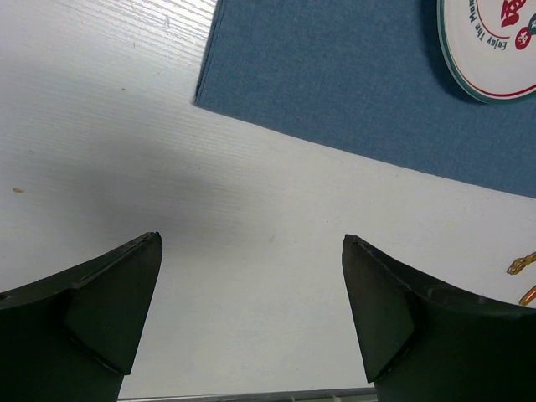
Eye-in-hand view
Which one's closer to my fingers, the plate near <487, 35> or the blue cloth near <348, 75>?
blue cloth
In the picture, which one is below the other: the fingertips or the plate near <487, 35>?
the fingertips
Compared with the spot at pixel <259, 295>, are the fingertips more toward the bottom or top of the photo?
top
